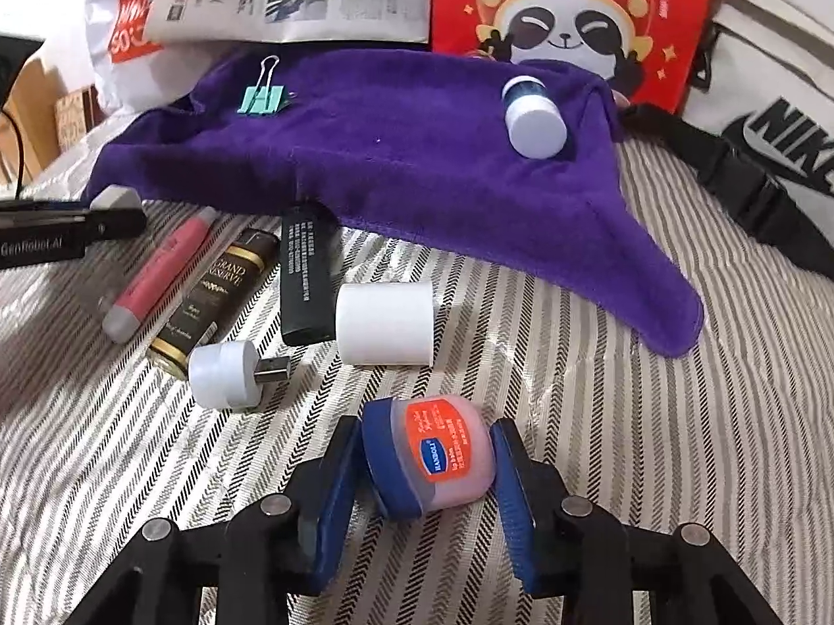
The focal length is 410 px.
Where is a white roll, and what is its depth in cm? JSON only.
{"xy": [386, 323], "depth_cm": 12.6}
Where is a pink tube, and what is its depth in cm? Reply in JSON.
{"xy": [162, 274], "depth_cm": 16.2}
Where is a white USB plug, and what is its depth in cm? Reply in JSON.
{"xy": [228, 372], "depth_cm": 11.8}
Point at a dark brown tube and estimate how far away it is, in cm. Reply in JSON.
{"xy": [218, 293], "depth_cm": 15.3}
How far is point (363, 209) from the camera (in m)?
0.179
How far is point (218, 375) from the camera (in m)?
0.117
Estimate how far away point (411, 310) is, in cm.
12.7
